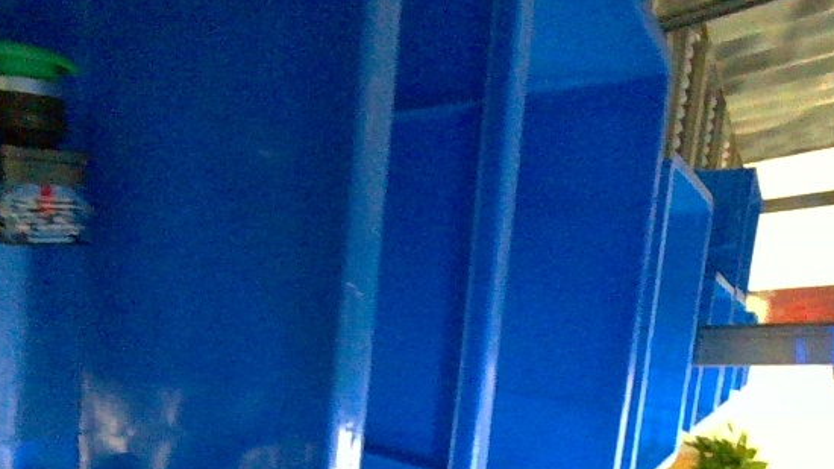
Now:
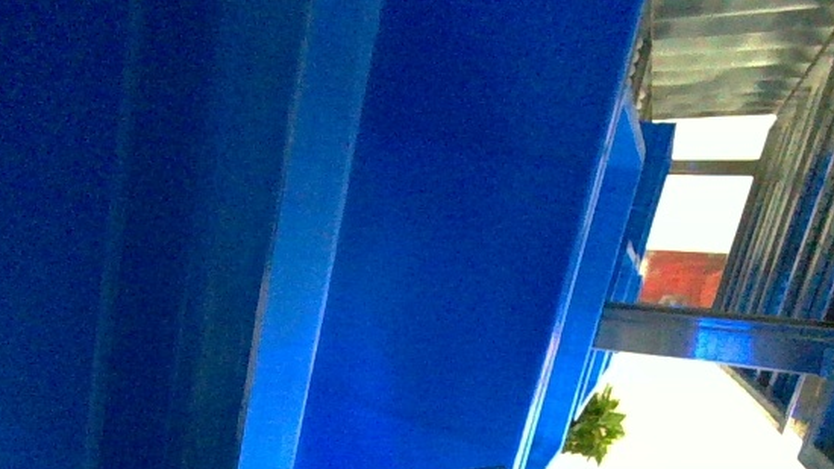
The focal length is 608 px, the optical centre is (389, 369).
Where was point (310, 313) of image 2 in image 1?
hidden
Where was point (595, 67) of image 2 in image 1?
[637, 153]
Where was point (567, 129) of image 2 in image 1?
[625, 192]
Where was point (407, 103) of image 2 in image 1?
[520, 191]
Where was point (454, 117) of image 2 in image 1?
[551, 195]
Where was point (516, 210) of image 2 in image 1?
[598, 245]
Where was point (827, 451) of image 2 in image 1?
out of view
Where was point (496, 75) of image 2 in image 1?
[575, 166]
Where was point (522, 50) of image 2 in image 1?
[589, 150]
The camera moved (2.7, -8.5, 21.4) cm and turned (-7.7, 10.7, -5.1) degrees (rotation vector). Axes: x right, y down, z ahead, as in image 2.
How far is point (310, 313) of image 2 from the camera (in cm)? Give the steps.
Same point in image 1: hidden, so can't triangulate
Depth ≈ 39.5 cm
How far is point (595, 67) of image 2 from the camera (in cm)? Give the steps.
Same point in image 1: (637, 153)
Lens distortion: small
With the camera's turn undone = (637, 153) rotated by (7.7, -10.7, 5.1) degrees = (544, 91)
Disparity in x = 544 - 595 = -51 px
Pixels from centre = 544 - 389 = 155 px
Depth = (focal length × move right - pixels from centre × move ahead) / disparity = (608 × 2.7 - 155 × 21.4) / (-51) = (1641.6 - 3317) / (-51) = -1675.4 / (-51) = 32.9 cm
